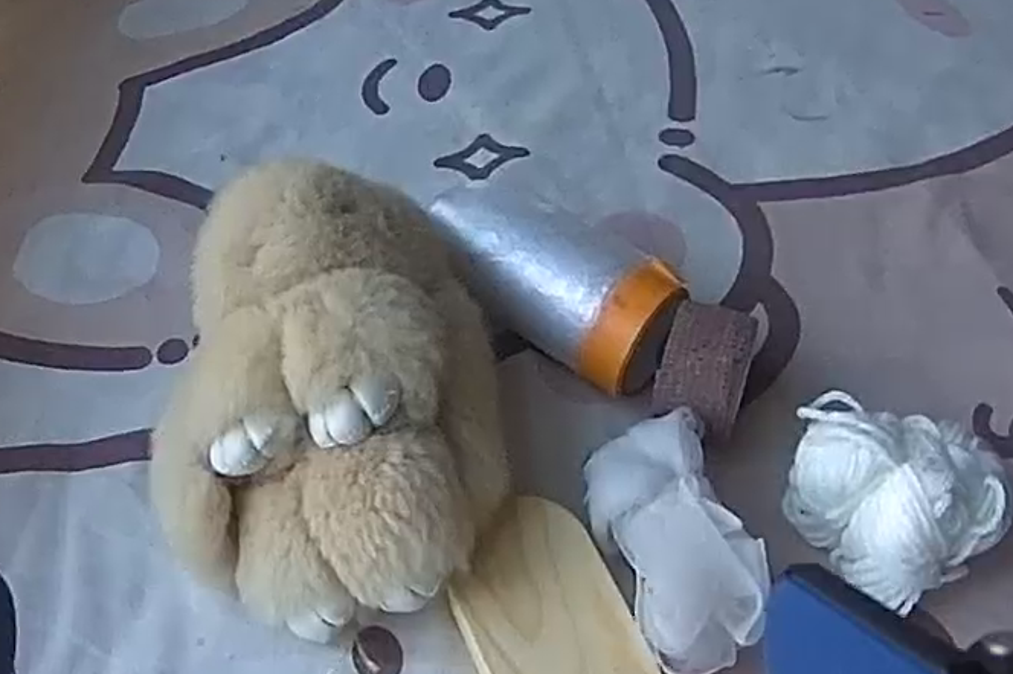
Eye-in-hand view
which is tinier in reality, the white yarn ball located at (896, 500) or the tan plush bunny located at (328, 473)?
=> white yarn ball
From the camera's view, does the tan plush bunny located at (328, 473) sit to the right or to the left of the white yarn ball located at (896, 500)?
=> left
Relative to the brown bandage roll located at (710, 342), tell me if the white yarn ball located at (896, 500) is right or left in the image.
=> right
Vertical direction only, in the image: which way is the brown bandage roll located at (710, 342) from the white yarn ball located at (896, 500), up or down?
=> up
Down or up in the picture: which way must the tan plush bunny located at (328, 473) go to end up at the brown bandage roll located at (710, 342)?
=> up
